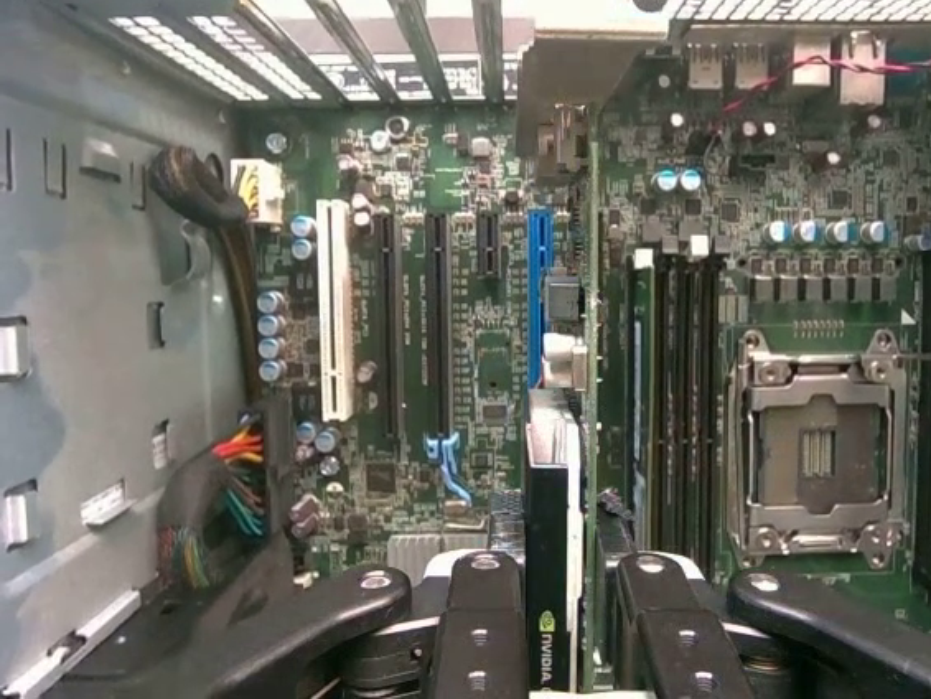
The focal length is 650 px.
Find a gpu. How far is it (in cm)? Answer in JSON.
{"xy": [547, 516], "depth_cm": 12.2}
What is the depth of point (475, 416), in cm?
26.7
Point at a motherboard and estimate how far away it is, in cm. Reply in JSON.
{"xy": [445, 188], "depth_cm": 26.2}
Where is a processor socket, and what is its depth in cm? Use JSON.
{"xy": [816, 436], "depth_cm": 26.9}
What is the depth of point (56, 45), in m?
0.16
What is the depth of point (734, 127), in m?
0.26
